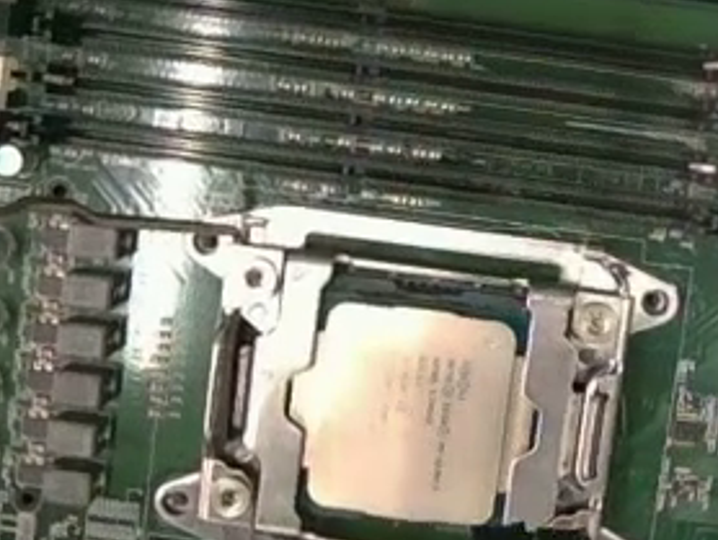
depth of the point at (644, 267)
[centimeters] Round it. 21 centimeters
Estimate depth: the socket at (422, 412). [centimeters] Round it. 21 centimeters
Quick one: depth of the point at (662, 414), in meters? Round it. 0.22 meters
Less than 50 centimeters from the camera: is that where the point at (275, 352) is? Yes
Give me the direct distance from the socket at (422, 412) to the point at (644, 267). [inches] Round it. 2 inches
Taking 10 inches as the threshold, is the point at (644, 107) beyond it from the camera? No
